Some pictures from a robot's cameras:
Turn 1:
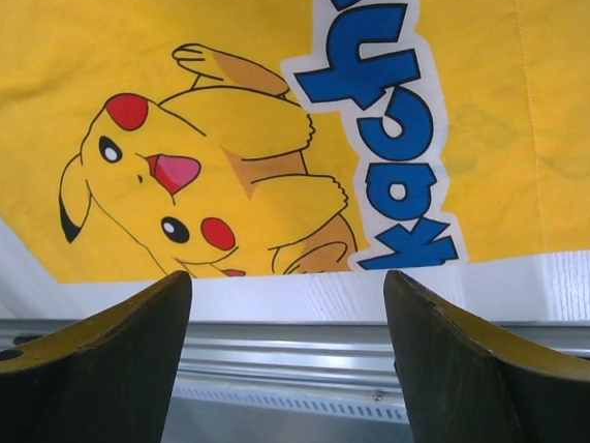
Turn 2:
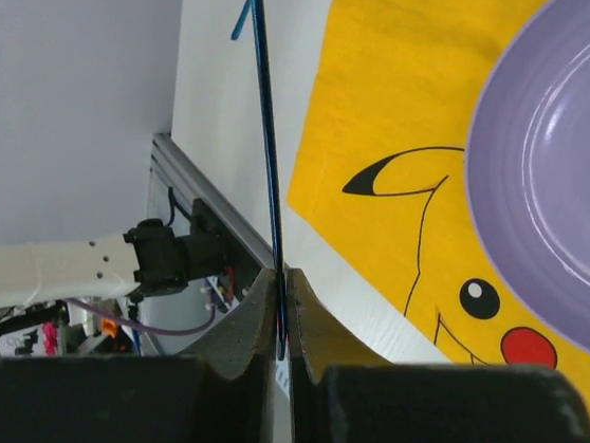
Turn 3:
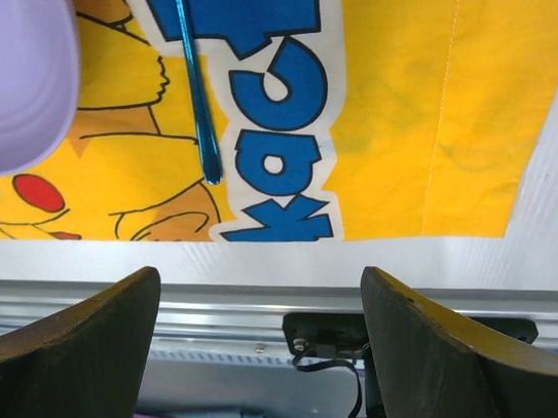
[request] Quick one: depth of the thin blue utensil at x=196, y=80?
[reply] roughly 18 cm
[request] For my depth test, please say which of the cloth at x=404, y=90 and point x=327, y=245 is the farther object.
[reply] point x=327, y=245
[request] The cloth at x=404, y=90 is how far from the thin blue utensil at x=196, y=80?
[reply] roughly 9 cm
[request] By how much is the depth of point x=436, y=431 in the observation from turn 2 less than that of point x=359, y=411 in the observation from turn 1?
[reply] 42 cm
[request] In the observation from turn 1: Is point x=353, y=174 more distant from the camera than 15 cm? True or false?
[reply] true
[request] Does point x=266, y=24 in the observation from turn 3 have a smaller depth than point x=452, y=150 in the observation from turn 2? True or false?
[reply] true
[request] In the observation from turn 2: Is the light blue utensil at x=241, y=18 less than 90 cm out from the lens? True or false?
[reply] true
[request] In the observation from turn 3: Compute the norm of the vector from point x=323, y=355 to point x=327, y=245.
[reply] roughly 16 cm
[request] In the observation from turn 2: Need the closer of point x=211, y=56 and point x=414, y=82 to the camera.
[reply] point x=414, y=82
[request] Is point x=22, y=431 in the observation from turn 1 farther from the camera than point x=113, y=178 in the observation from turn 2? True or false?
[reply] false
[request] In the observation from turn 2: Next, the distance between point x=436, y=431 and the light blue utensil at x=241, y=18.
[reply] roughly 51 cm
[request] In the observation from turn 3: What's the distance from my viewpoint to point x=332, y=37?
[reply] roughly 16 cm
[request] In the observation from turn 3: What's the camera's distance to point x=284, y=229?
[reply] roughly 26 cm
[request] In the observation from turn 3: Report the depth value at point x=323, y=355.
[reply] roughly 38 cm
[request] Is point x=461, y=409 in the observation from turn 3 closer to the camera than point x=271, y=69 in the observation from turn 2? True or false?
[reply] true
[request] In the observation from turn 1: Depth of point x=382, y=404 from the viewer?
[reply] roughly 42 cm
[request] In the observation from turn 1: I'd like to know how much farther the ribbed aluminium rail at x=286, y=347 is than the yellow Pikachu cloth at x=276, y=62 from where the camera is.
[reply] roughly 18 cm
